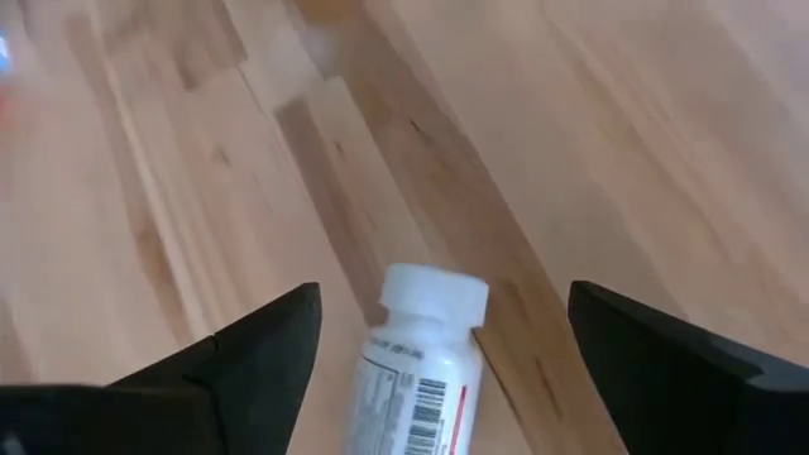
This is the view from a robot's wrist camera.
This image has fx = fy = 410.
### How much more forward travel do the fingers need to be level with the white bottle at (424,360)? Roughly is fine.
0.02 meters

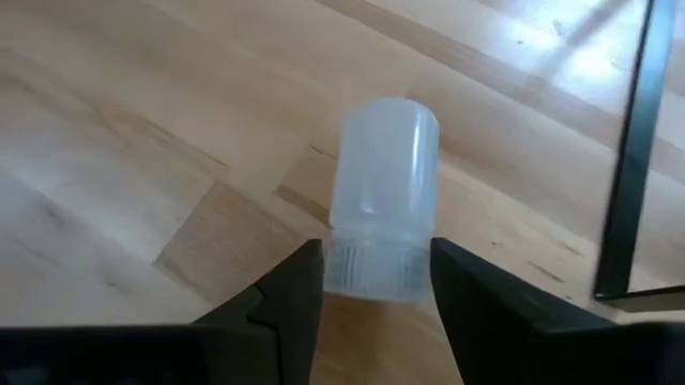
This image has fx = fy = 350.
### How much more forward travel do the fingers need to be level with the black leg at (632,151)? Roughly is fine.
0.05 meters

